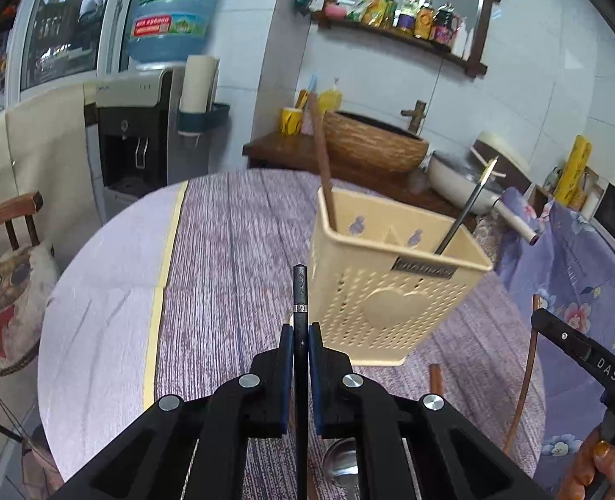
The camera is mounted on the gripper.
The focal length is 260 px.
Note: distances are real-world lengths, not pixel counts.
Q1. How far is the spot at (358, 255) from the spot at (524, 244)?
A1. Roughly 78.6 centimeters.

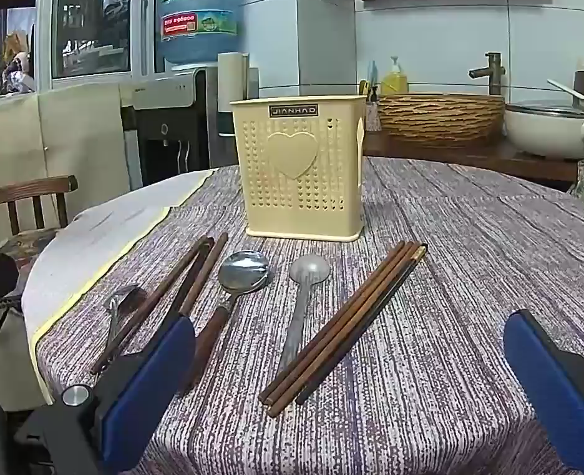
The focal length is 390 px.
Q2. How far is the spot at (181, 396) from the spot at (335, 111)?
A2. Roughly 28.9 centimeters.

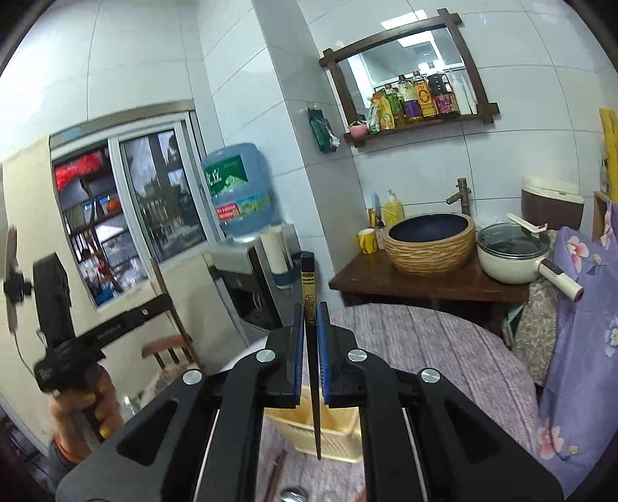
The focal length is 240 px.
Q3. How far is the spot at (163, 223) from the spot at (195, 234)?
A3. Roughly 18.4 centimeters.

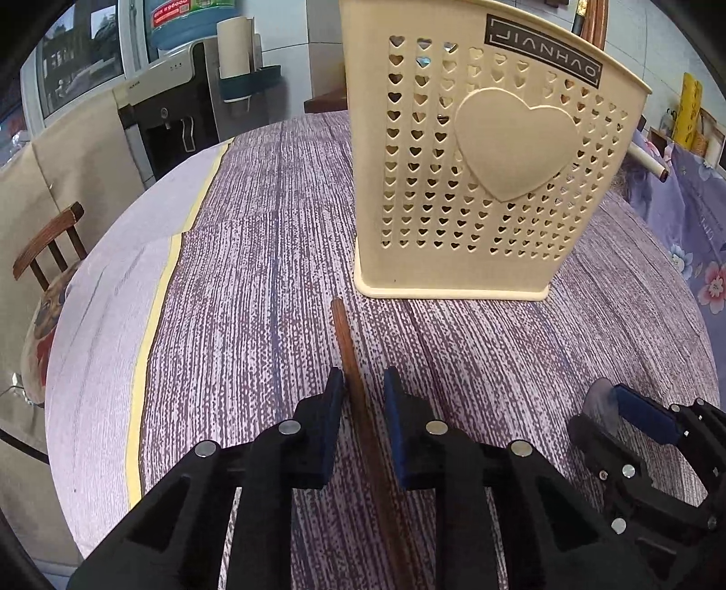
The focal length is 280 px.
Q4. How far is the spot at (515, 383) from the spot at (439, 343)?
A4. Roughly 4.7 centimeters.

